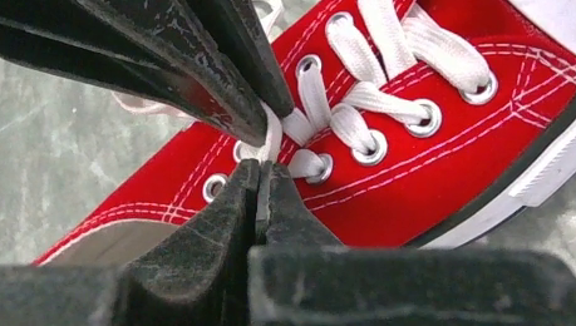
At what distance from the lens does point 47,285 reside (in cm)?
3.3

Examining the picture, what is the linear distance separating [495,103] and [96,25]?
100mm

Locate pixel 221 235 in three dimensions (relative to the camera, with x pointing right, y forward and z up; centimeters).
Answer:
(-1.1, 9.2, -1.2)

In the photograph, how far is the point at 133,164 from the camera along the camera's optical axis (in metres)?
0.259

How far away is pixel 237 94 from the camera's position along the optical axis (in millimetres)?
134

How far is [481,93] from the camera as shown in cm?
14.0

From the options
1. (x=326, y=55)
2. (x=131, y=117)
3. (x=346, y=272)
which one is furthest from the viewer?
(x=131, y=117)

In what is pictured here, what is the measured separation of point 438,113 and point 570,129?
33 millimetres

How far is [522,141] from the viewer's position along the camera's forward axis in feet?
0.457

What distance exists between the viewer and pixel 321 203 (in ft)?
0.504

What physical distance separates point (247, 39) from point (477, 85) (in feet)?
0.197

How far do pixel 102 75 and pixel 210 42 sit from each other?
4.0 centimetres

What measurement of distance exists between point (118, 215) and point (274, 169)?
6.7cm

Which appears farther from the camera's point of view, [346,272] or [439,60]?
[439,60]

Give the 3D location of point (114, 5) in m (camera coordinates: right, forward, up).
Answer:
(-0.032, 0.098, 0.029)

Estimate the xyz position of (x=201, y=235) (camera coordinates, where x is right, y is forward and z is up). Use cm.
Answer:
(-1.4, 9.2, -1.2)

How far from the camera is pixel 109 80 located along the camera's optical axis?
146 mm

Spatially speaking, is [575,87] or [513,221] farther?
[513,221]

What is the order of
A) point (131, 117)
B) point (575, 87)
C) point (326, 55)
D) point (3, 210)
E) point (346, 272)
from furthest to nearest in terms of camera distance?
point (3, 210), point (131, 117), point (326, 55), point (575, 87), point (346, 272)

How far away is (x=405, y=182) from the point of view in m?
0.146

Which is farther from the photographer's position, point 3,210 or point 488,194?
point 3,210

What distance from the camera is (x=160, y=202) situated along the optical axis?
17.2cm

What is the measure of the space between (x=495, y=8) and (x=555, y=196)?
61 mm
